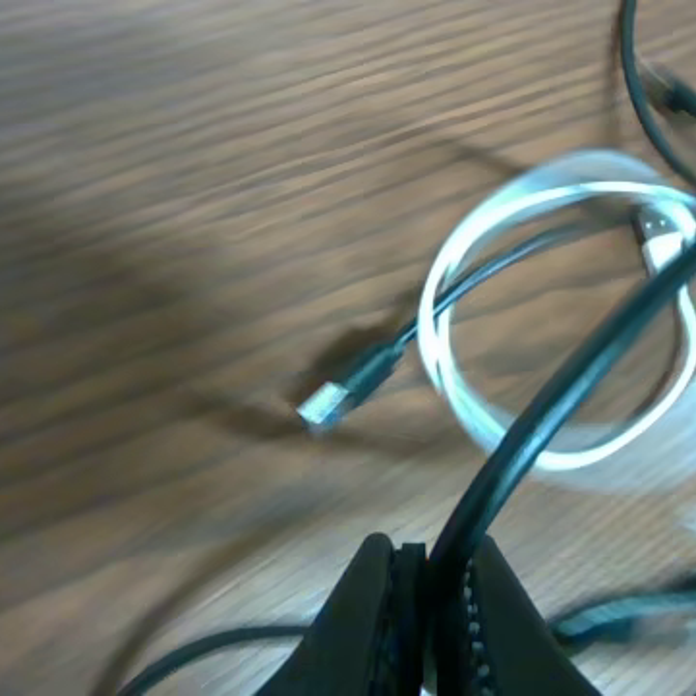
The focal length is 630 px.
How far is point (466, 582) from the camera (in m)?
0.081
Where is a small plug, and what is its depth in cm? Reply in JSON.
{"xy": [341, 395], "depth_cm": 18.3}
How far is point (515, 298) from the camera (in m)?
0.211
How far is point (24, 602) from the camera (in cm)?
15.0
